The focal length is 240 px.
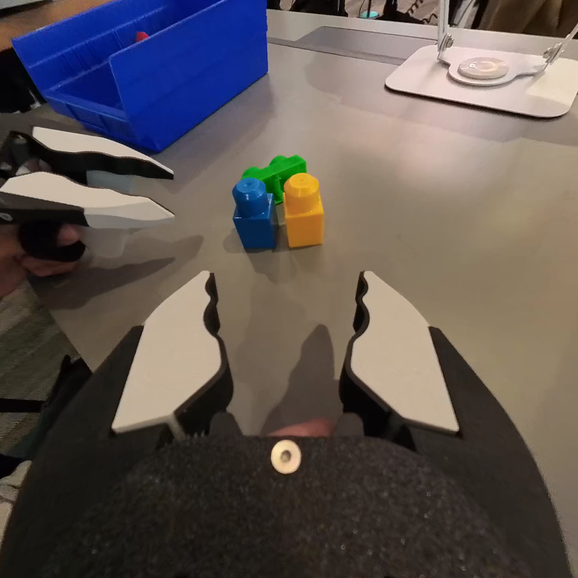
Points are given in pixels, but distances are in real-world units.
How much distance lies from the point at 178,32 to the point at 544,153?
1.396ft

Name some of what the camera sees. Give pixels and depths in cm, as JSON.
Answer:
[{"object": "blue block", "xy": [255, 219], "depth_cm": 19.9}]

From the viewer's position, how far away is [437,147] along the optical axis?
0.281 metres

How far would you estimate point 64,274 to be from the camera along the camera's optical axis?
0.239 meters

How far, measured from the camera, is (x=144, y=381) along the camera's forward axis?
68mm

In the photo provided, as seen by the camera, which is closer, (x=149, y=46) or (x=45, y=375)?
(x=149, y=46)

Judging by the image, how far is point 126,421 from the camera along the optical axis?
5.9 centimetres

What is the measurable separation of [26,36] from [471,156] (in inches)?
22.58

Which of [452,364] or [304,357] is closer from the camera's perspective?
[452,364]

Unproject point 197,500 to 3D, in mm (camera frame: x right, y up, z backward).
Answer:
(-16, -38, -43)

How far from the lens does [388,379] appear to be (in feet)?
0.228

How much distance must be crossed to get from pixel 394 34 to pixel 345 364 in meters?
0.665

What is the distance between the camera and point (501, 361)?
0.529ft

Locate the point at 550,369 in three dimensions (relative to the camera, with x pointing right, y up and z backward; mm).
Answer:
(168, -52, -156)

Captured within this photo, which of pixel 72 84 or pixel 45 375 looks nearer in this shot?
pixel 72 84

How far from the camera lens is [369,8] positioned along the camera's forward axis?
8.224 ft

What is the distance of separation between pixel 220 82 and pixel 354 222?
1.032 feet

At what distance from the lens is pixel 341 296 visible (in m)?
0.198
